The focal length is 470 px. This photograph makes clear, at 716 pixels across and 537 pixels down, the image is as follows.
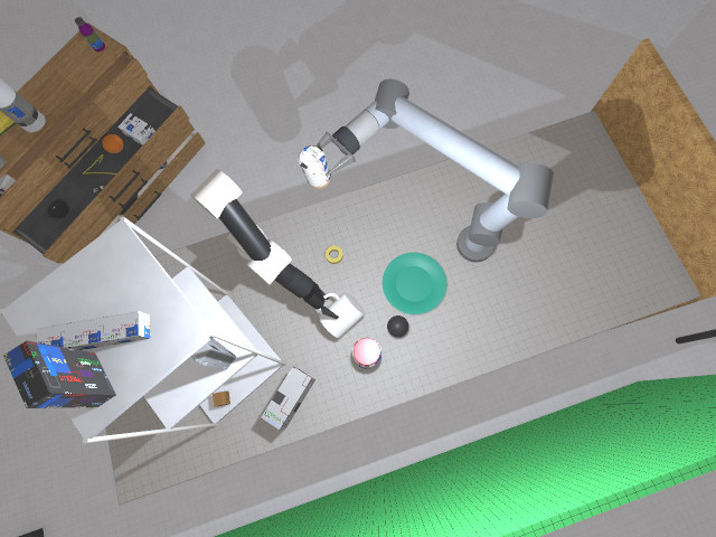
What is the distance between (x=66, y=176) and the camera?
204.3cm

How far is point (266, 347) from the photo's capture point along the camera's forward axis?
1438 mm

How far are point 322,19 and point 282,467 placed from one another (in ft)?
7.524

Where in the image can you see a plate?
(414, 283)

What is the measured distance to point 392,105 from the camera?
1255mm

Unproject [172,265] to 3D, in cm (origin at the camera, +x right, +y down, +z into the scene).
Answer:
(-61.4, -0.9, 154.2)

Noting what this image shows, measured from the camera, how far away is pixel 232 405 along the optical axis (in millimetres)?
1394

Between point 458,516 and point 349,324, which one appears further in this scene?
point 349,324

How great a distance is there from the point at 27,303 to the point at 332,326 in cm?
73.5

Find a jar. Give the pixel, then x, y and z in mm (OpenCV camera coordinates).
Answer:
[314,166], at (-112, -265, 1205)

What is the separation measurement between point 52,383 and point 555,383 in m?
1.865

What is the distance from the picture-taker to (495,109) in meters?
2.363

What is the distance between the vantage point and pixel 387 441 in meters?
1.943

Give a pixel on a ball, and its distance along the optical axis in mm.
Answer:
(397, 326), 1386 mm

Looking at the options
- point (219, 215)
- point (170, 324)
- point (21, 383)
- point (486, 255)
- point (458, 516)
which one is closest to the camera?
point (21, 383)

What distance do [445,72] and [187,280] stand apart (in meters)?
1.872

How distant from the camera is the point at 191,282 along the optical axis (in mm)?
1176

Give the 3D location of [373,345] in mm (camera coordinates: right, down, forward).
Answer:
(43, 220, 1334)

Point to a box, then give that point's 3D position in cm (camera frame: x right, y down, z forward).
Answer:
(288, 398), at (-19.7, 36.8, 131.3)

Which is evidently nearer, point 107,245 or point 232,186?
point 107,245

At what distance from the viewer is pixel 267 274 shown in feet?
3.824
